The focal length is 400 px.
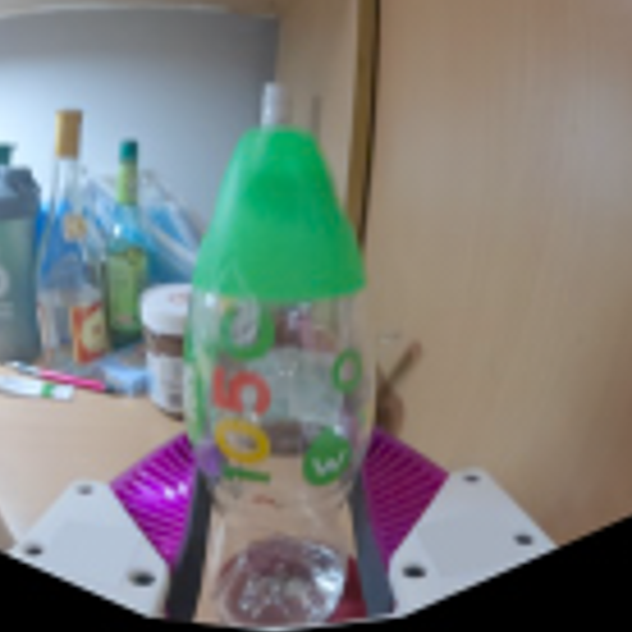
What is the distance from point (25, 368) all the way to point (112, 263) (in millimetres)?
158

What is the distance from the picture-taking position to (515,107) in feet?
0.59

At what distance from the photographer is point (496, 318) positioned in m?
0.22

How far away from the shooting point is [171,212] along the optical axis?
407 mm

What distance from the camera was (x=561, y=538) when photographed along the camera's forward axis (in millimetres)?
157

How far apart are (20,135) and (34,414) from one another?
49.4cm

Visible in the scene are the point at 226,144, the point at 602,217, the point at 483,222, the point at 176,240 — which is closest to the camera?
the point at 602,217

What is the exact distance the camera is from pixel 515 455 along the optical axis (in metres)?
0.20

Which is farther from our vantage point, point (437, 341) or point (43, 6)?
point (43, 6)

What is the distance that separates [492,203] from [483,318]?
2.64 inches

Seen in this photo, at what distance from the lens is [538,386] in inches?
7.39

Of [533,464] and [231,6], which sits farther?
[231,6]

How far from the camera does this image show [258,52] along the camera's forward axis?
595 millimetres

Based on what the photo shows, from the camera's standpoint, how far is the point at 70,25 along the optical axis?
1.459 ft

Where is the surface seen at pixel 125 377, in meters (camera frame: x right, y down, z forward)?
(-0.188, 0.066, 0.367)

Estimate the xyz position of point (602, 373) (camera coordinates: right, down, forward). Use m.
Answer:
(0.135, 0.031, 0.149)

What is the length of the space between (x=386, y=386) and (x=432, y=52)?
10.27 inches

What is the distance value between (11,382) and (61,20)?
59.9 cm

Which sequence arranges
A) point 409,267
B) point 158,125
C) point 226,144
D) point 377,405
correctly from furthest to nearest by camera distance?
point 226,144 → point 158,125 → point 377,405 → point 409,267

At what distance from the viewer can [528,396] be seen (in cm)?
19.4

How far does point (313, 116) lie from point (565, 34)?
0.29 m

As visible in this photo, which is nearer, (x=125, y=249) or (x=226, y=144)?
(x=125, y=249)

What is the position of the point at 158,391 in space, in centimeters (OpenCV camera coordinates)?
(-13.7, 7.0, 33.2)
